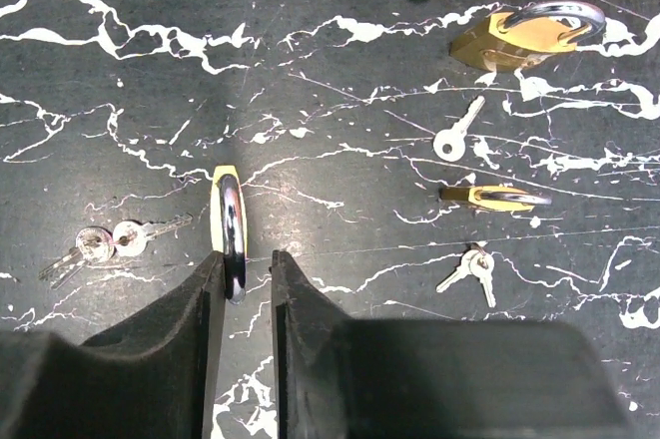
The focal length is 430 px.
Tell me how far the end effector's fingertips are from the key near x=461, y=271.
16.3 cm
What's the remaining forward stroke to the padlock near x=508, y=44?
11.6 cm
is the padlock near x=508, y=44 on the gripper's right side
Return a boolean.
true
